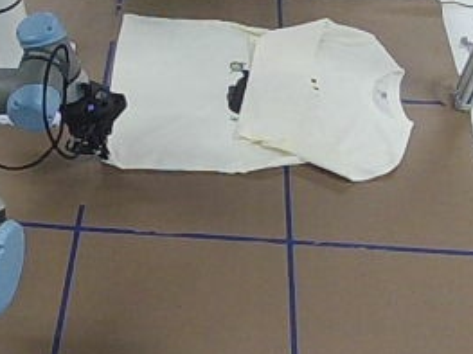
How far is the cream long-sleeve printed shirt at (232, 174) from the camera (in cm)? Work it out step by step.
Opposite edges: (105, 166), (360, 182)
Actual size ≈ 51.2 cm
Size in the image = √((360 - 105)² + (182 - 166)²) = 256 px
Focal length ≈ 660 px
Depth = focal length × actual size / size in the image = 660 × 51.2 / 256 = 132.0 cm
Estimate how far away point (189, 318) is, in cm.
114.7
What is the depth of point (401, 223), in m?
1.265
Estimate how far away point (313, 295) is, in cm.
117.7
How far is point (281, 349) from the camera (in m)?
1.111
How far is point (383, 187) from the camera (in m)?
1.315
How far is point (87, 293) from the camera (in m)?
1.175
